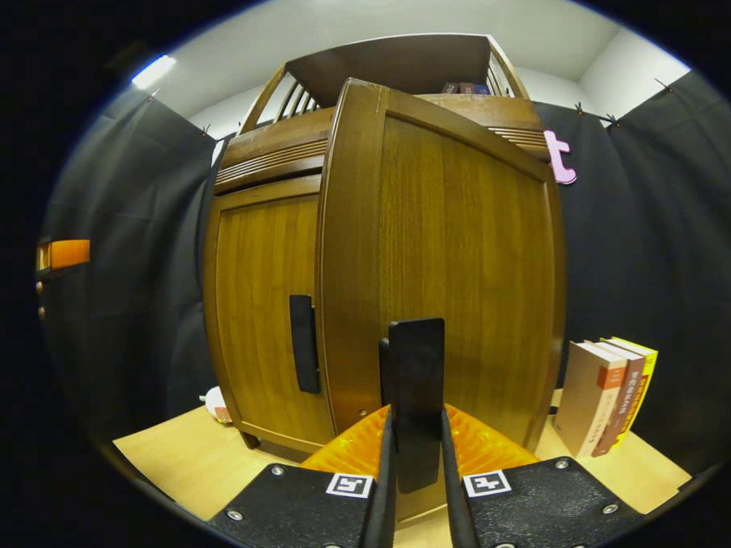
> Say the depth of pixel (311, 197). No need to be exact.
About 38 centimetres.
> Say the depth of pixel (576, 218). No need to be exact.
About 74 centimetres.
> Say the depth of pixel (247, 369). No need to be exact.
About 43 centimetres.
